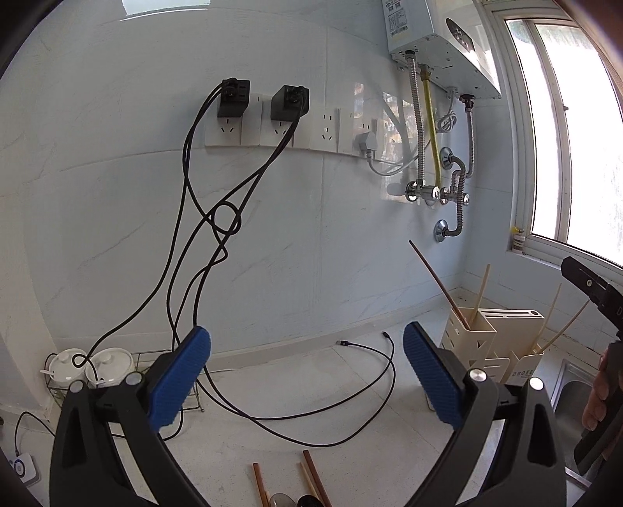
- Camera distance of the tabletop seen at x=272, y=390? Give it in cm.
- about 38.1 centimeters
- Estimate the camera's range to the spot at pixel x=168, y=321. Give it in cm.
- about 35.9 centimeters
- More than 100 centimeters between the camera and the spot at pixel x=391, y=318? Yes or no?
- no
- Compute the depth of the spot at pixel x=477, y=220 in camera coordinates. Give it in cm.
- about 66.4 centimeters
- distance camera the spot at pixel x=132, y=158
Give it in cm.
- about 26.3 centimeters
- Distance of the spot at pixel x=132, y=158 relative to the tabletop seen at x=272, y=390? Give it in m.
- about 0.448 meters
